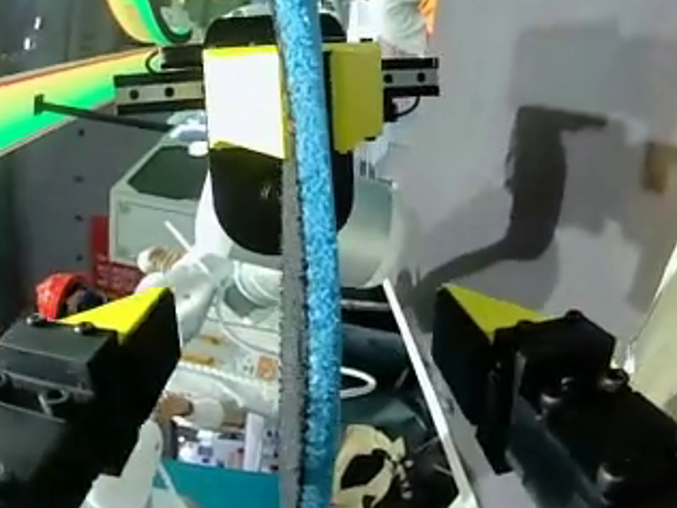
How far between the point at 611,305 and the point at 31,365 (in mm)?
383

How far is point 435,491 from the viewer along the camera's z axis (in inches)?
70.11

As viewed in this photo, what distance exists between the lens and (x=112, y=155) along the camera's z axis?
6.73 m

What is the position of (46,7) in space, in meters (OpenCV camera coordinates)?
(-4.661, -3.596, 5.291)

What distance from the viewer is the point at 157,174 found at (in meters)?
5.51

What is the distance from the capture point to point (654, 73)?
0.912 feet

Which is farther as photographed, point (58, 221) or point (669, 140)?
point (58, 221)

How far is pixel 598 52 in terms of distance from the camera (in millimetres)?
345

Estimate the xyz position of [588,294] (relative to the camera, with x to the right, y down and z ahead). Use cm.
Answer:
(21.8, 4.9, 36.1)

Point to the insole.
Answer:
[296,174]

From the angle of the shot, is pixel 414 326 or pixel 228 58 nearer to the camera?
pixel 228 58

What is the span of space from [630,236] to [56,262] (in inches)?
336.72

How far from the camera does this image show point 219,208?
0.21 metres

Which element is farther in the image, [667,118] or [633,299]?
[633,299]

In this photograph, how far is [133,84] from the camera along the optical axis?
0.521 ft

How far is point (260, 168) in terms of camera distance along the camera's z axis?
196 mm

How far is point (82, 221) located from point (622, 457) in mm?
8184

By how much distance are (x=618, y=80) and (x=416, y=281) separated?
1.715 ft
